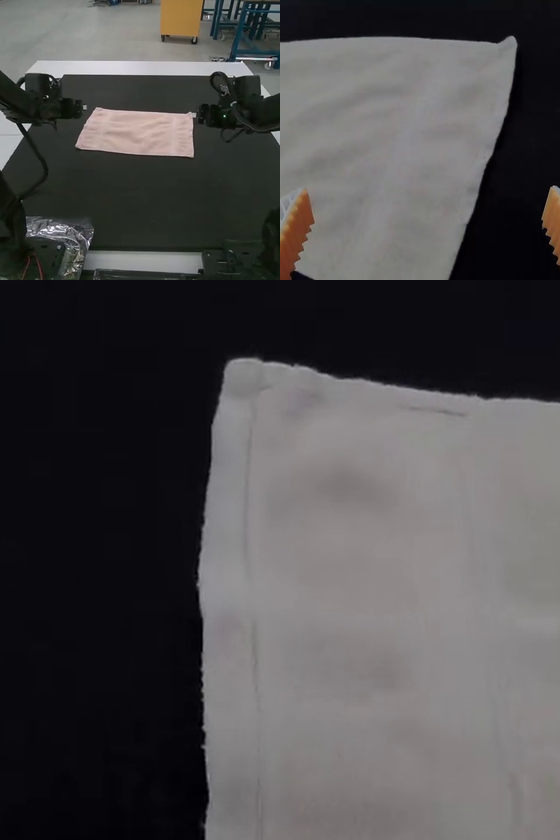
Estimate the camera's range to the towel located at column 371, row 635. Close to 26 cm.
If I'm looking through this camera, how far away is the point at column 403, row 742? 25 cm or so.
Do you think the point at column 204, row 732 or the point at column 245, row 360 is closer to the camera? That would be the point at column 204, row 732.
